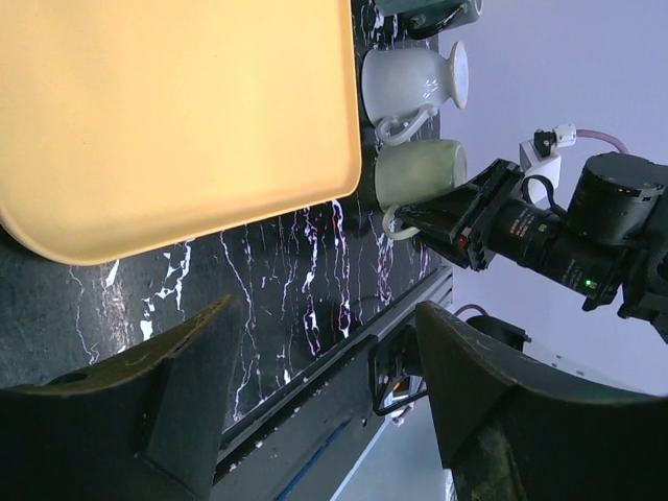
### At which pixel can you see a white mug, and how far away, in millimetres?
(x=407, y=78), 414mm

